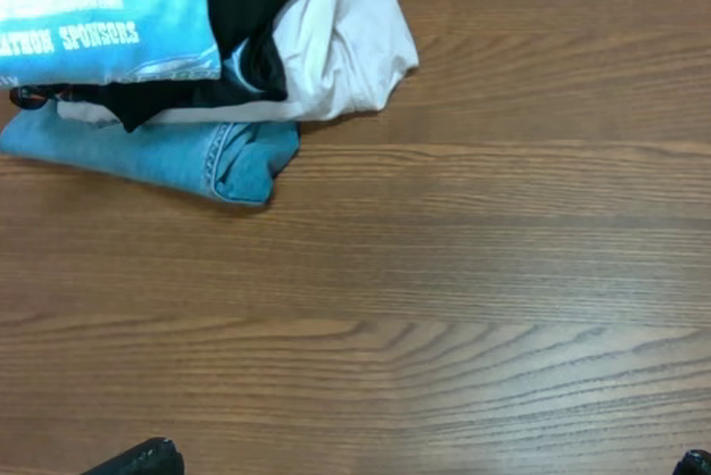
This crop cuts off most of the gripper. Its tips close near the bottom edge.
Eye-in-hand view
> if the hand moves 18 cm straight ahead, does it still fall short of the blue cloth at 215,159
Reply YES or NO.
YES
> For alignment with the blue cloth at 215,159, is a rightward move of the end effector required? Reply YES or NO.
NO
